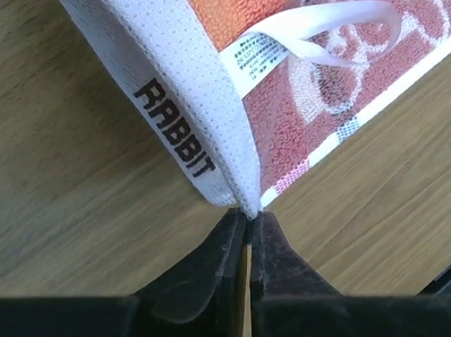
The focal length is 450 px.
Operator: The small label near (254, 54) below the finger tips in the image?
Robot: No.
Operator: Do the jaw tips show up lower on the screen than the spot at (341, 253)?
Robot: No.
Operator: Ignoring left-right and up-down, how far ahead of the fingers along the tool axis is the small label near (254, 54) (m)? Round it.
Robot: 0.04 metres.
